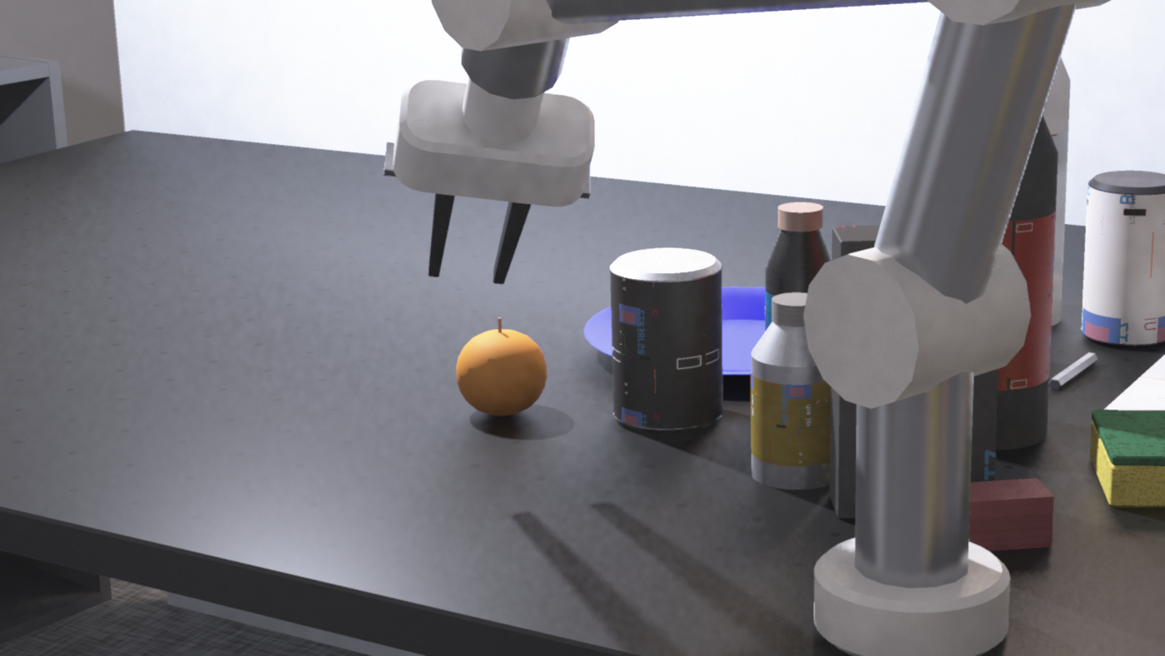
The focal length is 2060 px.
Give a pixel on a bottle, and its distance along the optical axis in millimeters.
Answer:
(789, 404), 1243 millimeters

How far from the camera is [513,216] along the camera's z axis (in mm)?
1250

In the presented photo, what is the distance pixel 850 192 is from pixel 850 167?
25 mm

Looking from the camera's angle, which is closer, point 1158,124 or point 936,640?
point 936,640

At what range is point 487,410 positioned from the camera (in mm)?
1392

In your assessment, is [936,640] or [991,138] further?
[936,640]

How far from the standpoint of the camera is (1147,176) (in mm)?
1516

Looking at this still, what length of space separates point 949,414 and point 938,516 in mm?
53

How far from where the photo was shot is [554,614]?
109.0cm

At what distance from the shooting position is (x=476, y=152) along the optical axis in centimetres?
117.6

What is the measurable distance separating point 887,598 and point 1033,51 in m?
0.28

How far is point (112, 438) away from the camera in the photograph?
1.38 metres

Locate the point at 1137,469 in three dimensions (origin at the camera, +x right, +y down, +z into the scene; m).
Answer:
(0.325, 0.083, 1.206)

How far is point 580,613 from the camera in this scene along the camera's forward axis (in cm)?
109.0

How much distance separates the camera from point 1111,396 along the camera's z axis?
4.634 feet

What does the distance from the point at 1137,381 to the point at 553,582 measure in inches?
19.20

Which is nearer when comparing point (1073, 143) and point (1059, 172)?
point (1059, 172)

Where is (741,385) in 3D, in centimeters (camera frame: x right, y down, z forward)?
(11.2, 4.0, 145.8)
